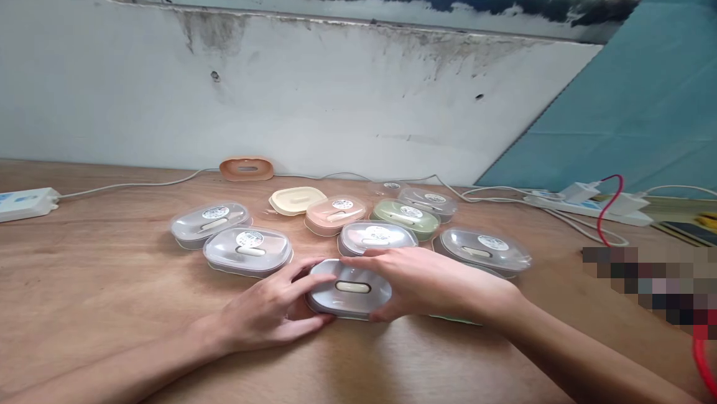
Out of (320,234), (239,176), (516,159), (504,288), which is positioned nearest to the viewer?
(504,288)

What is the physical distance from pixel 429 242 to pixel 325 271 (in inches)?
9.26

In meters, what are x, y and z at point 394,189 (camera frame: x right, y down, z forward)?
(0.095, -0.047, 0.581)

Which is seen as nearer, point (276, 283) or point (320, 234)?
point (276, 283)

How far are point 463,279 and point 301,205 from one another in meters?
0.315

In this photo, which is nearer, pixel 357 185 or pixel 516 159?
pixel 357 185

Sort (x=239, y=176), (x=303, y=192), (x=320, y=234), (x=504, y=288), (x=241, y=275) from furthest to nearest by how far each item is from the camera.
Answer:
(x=239, y=176) → (x=303, y=192) → (x=320, y=234) → (x=241, y=275) → (x=504, y=288)

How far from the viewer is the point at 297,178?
0.563m

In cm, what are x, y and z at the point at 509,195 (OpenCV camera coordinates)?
(44.3, -2.8, 70.1)

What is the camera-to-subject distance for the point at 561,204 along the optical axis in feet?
2.153

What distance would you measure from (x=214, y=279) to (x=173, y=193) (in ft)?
1.115

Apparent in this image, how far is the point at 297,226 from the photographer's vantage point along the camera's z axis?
39.6cm

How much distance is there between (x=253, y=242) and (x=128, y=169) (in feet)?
1.837

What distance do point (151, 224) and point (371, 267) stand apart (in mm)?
442

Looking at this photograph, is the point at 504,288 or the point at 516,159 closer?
the point at 504,288

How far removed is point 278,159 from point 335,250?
0.357m

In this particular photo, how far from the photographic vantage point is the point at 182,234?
28.7cm

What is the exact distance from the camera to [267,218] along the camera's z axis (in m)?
0.404

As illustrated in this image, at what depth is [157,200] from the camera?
38.0 centimetres

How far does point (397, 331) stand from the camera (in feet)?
0.894

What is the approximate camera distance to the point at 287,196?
0.415 metres

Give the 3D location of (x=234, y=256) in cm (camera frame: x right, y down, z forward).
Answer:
(-19.9, 11.8, 28.7)

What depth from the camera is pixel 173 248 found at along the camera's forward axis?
0.293 metres
